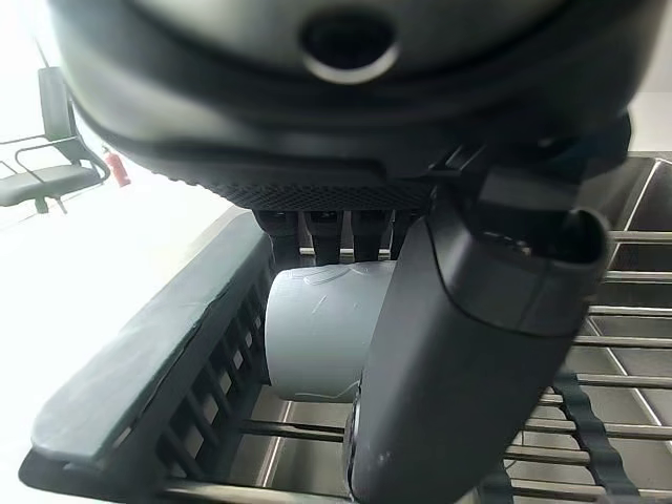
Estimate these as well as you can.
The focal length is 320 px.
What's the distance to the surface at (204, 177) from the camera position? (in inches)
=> 2.6 inches
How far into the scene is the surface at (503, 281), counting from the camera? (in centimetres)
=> 4.9 centimetres
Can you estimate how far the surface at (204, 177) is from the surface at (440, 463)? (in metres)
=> 0.079 metres
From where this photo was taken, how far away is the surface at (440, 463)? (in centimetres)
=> 7.0 centimetres
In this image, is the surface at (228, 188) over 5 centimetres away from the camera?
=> Yes
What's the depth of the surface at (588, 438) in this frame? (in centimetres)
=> 14.7 centimetres
